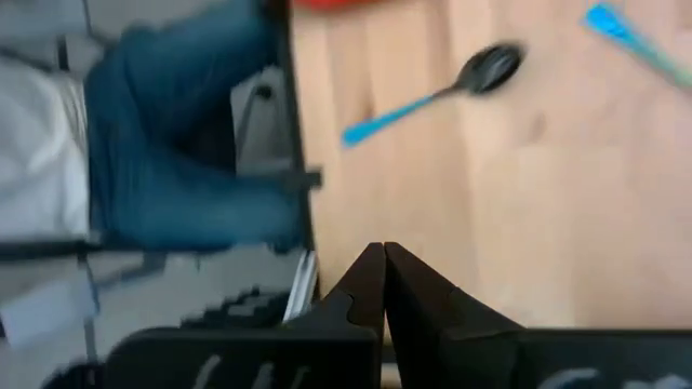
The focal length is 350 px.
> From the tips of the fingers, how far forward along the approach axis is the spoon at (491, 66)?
Approximately 26.8 centimetres.
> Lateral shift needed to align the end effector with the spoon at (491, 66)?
Right: 13.0 centimetres.
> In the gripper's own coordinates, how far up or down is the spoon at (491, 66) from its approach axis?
Up: 5.5 centimetres.
